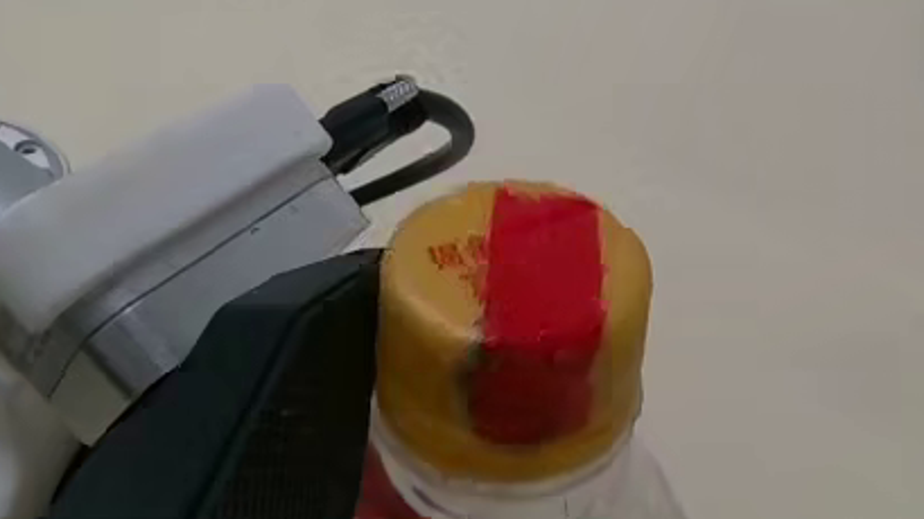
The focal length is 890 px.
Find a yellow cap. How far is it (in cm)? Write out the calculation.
Position in the image: (513, 283)
Opposite edges: (506, 481), (520, 184)
Size in pixels = √((520 − 506)² + (481 − 184)²) = 297 px
True size ≈ 3.3 cm
Distance from the camera = focal length × true size ÷ size in pixels = 890 × 3.3 ÷ 297 = 9.9 cm
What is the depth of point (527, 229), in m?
0.10
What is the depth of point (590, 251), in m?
0.10
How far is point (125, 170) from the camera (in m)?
0.11
